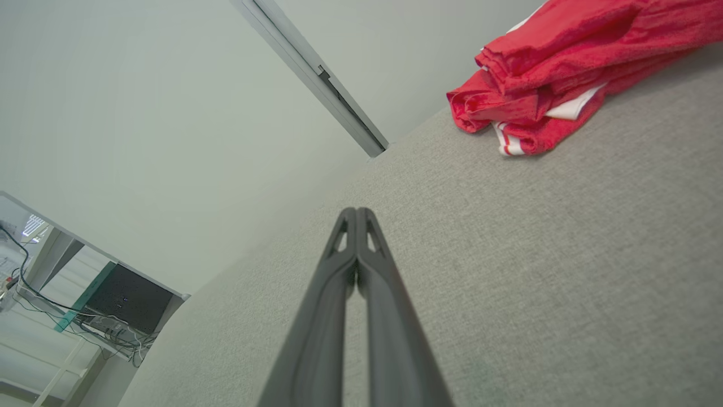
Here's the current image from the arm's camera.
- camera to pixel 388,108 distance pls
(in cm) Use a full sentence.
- The estimated depth of pixel 388,108 from the camera is 68.5 cm.
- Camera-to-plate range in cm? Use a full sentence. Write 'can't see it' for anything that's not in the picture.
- can't see it
